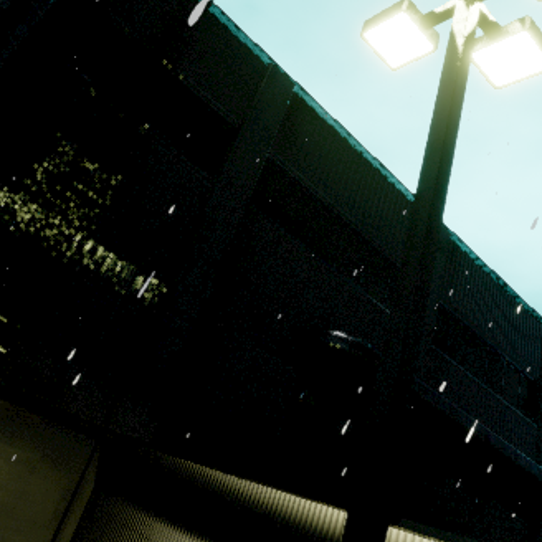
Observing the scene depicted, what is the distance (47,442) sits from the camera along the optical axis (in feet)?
31.6

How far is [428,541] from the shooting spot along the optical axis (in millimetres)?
5326

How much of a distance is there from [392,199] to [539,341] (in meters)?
9.81

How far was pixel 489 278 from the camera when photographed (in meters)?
20.5

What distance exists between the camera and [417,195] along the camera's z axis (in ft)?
14.5

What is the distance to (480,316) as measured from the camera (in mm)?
19708

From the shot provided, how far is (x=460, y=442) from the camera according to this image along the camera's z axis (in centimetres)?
1621

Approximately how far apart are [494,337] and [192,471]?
49.6ft

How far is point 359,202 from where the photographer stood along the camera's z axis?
1606 centimetres

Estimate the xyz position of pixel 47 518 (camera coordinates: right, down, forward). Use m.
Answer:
(-3.85, 4.09, 9.56)

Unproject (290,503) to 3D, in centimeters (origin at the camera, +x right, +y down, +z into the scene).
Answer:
(20, 259, 664)

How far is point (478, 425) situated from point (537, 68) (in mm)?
12876

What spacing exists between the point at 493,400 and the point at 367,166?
9305 mm

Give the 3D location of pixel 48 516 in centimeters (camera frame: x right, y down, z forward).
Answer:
(-383, 407, 959)

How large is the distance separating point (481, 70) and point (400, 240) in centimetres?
1125

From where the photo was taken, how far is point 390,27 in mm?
5936

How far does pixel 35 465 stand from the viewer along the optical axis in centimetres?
948

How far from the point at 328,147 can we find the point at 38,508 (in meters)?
11.2
